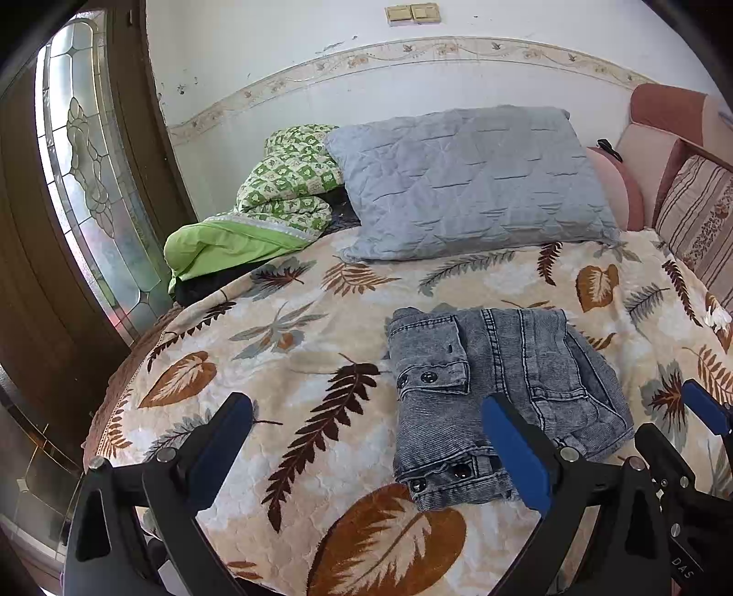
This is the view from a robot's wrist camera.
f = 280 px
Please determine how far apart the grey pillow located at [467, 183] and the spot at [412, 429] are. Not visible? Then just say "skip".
0.507 meters
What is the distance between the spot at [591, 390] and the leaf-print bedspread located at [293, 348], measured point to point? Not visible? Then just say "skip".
0.390 meters
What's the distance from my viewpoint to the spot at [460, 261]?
0.531 meters
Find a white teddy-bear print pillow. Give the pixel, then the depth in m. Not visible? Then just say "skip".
skip
